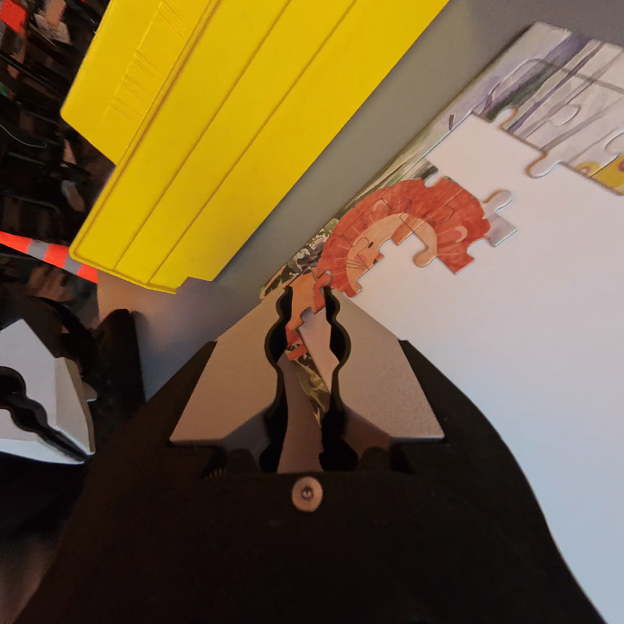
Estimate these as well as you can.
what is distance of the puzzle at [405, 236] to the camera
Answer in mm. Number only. 148
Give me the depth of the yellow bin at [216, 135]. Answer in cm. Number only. 14.9
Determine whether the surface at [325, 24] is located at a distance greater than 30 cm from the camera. No
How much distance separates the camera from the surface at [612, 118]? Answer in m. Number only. 0.109
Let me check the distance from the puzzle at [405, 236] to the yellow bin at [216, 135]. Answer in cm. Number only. 12.2
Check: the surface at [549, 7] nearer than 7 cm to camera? No
